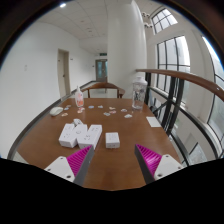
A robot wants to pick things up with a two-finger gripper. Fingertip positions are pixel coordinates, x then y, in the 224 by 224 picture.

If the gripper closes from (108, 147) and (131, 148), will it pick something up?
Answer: No

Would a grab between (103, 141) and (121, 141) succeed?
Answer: Yes

